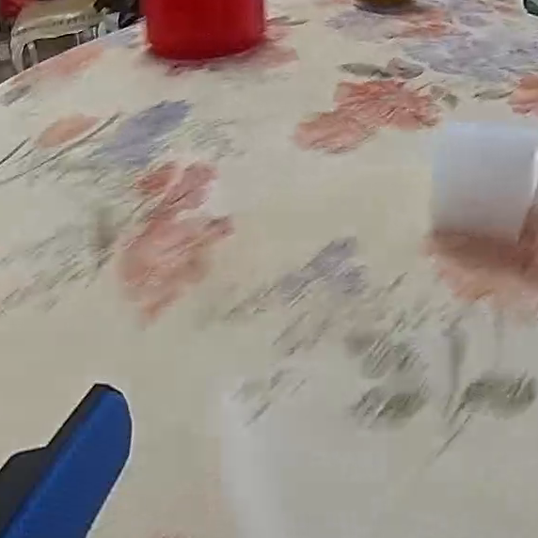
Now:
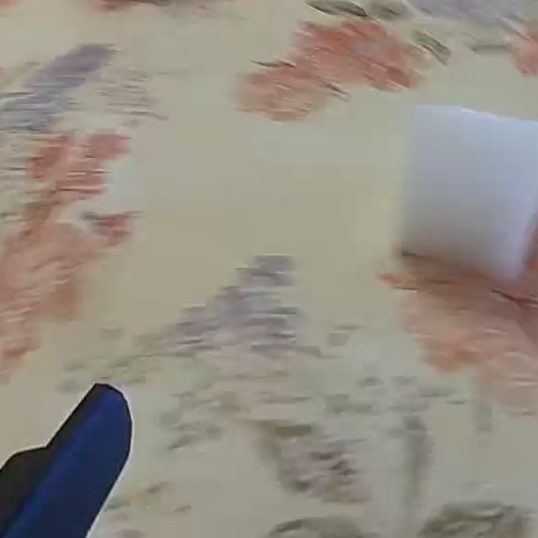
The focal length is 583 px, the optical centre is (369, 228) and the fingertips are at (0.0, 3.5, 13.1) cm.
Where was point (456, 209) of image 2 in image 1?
[469, 198]
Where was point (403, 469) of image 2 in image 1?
[447, 359]
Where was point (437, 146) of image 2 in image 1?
[452, 155]
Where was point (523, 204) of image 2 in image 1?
[520, 192]
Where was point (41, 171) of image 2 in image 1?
[152, 191]
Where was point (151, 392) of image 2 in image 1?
[266, 323]
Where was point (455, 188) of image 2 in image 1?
[467, 184]
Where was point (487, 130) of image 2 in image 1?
[484, 140]
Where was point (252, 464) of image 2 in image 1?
[341, 360]
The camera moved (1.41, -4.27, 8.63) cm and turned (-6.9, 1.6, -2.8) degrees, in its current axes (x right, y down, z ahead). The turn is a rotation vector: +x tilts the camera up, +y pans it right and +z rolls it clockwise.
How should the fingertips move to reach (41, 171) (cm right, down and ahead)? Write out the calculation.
Same point in image 1: (152, 191)
Lens distortion: too large to triangulate
Depth by eye ≈ 24.7 cm
Right of the camera ≈ -15.7 cm
Down from the camera ≈ -2.7 cm
From the fingertips = (right, down, depth) − fingertips = (-15.7, -2.7, 24.7) − (0.0, 3.5, 13.1) = (-15.7, -6.2, 11.6) cm
Would closing now pinch that exact spot? no
